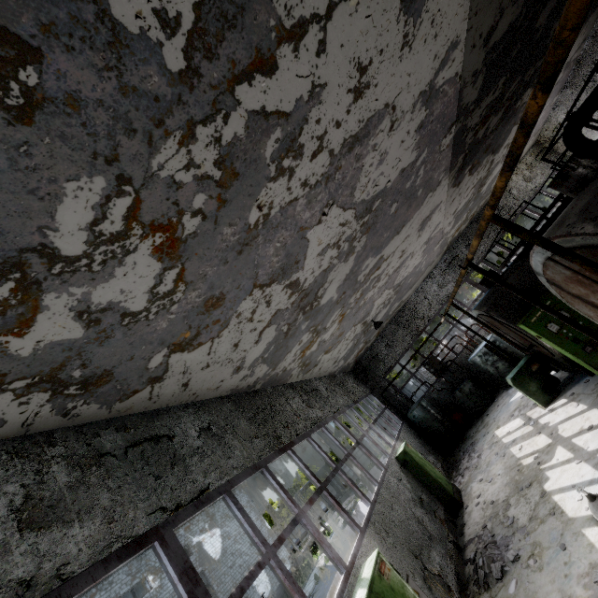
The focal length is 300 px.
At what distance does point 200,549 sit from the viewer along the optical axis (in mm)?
28344

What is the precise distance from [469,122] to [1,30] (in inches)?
388

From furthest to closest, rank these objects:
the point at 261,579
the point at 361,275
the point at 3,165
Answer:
the point at 261,579, the point at 361,275, the point at 3,165

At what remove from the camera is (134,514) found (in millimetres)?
3816

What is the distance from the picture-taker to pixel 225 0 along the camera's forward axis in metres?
2.55

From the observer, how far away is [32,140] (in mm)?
2215

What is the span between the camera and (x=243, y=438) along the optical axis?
654 centimetres

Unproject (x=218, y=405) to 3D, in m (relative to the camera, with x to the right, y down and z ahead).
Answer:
(-1.88, 2.49, 6.97)

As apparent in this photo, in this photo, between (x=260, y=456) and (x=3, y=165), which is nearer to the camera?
(x=3, y=165)

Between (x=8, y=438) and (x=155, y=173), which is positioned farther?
(x=8, y=438)

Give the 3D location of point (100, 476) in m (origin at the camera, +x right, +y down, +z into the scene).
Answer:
(-2.62, 2.34, 3.95)

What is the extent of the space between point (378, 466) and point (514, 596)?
180 inches

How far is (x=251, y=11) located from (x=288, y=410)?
874 centimetres

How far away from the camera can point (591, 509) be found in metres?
5.42

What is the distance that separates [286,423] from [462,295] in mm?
50372

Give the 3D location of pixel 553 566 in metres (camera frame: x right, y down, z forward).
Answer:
(4.72, 4.96, 5.54)

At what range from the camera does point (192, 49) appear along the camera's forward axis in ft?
8.50

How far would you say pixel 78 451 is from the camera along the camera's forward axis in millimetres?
4039

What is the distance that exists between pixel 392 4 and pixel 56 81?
162 inches

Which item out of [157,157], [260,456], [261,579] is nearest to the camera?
[157,157]

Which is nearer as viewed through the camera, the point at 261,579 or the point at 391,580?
the point at 391,580

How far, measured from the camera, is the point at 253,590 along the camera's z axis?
2828cm

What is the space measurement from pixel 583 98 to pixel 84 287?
21479 mm
